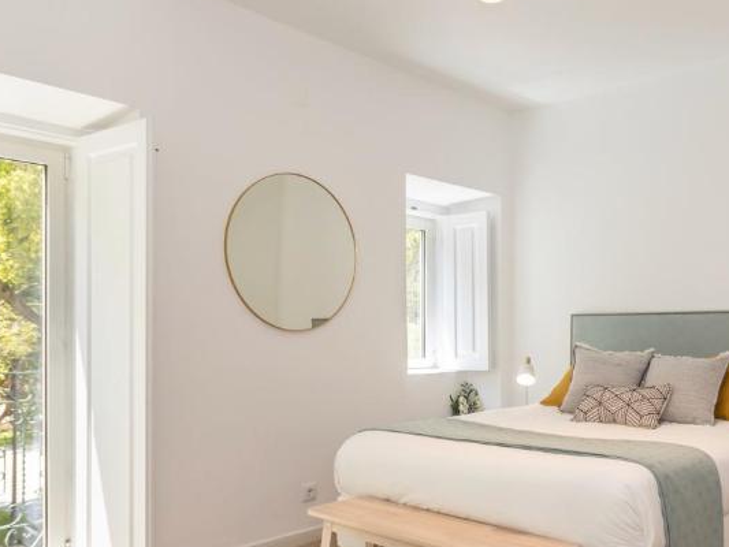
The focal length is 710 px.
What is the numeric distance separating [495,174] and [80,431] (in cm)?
315

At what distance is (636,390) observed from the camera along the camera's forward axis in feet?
11.1

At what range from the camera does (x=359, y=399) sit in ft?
13.9

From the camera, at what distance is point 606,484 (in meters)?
2.10

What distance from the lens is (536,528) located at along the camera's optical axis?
2268mm

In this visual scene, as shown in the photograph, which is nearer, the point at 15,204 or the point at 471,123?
the point at 15,204

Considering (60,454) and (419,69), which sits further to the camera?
(419,69)

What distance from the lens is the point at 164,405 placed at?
346 centimetres

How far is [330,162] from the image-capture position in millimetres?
4179

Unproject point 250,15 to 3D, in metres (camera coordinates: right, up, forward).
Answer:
(-0.54, 1.30, 3.90)

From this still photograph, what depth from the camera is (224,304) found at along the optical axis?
12.1 ft

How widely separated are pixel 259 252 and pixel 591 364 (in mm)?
1897

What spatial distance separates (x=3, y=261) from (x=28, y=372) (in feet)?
1.70

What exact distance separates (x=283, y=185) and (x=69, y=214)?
1022 mm

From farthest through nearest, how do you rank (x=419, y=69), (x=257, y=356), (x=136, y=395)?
(x=419, y=69), (x=257, y=356), (x=136, y=395)

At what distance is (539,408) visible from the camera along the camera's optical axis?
3.98 meters

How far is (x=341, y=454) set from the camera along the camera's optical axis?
3121 millimetres

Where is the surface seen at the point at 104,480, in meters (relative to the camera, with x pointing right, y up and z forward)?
(-1.15, -0.95, 3.38)

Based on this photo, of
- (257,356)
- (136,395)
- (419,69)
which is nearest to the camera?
(136,395)

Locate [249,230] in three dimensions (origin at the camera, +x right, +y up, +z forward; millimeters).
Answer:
(-560, 208, 3809)

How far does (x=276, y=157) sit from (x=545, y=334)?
224 cm

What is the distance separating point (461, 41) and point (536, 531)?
2.80 meters

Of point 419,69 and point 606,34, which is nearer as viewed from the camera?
point 606,34
